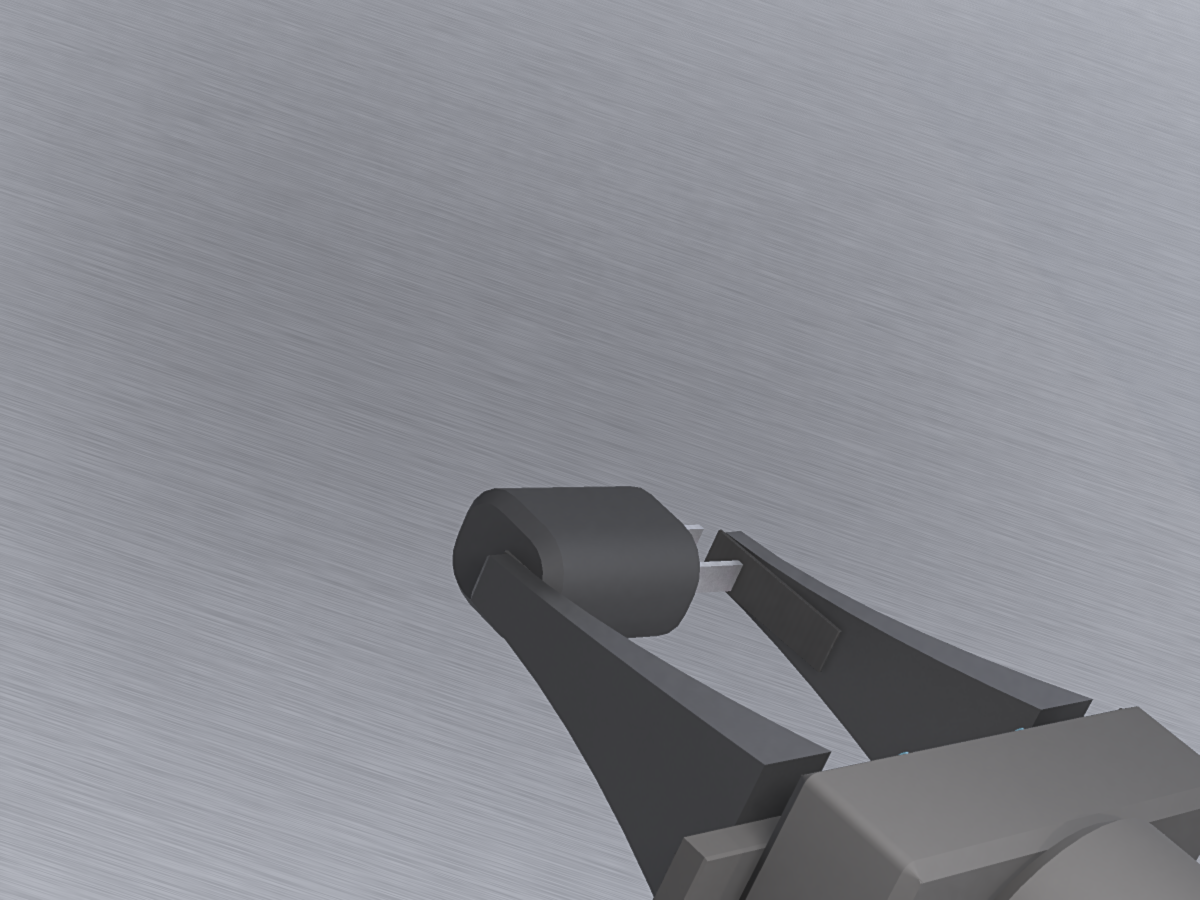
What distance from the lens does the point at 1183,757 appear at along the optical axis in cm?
47.5

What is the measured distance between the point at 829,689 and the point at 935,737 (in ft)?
0.085

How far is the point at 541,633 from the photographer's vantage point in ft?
1.550

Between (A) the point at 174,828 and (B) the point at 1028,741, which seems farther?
(A) the point at 174,828

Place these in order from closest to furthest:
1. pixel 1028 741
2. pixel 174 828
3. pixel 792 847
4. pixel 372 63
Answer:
pixel 792 847 < pixel 1028 741 < pixel 174 828 < pixel 372 63

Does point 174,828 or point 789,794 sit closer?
point 789,794

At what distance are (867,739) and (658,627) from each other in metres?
0.045

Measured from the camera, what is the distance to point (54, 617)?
1.008 m

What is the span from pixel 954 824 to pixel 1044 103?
127.6 centimetres

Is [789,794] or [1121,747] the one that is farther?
[1121,747]

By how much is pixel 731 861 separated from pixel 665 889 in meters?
0.011

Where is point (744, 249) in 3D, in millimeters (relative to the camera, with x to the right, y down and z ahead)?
(75, -104, 1390)

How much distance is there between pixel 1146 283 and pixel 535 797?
630 mm

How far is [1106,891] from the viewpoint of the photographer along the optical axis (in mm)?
421

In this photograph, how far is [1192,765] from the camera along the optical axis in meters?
0.473

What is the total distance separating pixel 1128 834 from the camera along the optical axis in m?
0.432

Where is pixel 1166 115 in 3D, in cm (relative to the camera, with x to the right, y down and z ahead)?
(35.8, -21.2, 168.7)

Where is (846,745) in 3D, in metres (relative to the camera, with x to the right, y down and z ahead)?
(0.100, 0.120, 1.085)

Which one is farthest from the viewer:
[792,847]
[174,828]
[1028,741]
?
[174,828]

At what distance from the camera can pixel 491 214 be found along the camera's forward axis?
52.85 inches

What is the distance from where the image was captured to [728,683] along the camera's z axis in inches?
43.12

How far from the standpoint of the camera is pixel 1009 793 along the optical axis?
17.20 inches

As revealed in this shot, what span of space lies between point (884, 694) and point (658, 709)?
2.85 inches
